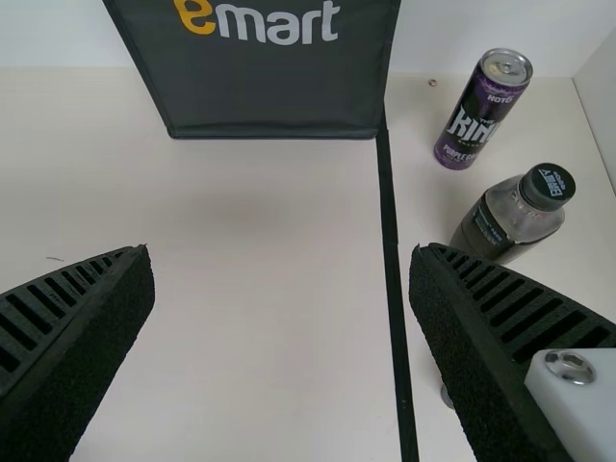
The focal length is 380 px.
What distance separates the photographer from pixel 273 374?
40.3cm

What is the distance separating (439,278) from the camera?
95 mm

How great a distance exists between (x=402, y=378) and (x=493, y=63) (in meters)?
0.348

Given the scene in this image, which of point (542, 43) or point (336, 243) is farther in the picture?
point (542, 43)

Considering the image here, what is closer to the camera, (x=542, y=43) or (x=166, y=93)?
(x=166, y=93)

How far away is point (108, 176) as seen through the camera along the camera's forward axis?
503 mm

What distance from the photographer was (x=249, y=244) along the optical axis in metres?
0.465

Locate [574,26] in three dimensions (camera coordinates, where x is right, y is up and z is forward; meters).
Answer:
(0.369, 0.283, 0.521)

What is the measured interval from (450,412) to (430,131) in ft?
1.203

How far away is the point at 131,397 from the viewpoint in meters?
0.391

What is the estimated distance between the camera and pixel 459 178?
511mm

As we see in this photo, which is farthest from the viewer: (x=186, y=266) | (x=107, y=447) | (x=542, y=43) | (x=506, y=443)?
(x=542, y=43)

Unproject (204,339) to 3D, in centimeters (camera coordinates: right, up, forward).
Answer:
(-11.5, -12.0, 41.7)

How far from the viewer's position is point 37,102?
0.554 meters

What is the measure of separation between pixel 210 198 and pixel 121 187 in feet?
0.394

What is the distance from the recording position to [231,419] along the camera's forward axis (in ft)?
1.262

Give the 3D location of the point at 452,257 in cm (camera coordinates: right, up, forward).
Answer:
(4.0, -0.8, 10.5)

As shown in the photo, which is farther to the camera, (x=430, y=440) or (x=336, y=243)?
(x=336, y=243)

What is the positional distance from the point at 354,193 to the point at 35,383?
17.84 inches

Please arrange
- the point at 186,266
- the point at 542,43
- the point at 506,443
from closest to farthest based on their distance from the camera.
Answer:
the point at 506,443 < the point at 186,266 < the point at 542,43

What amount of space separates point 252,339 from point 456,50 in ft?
1.637

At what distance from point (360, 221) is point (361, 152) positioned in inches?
4.22

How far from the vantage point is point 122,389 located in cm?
39.4
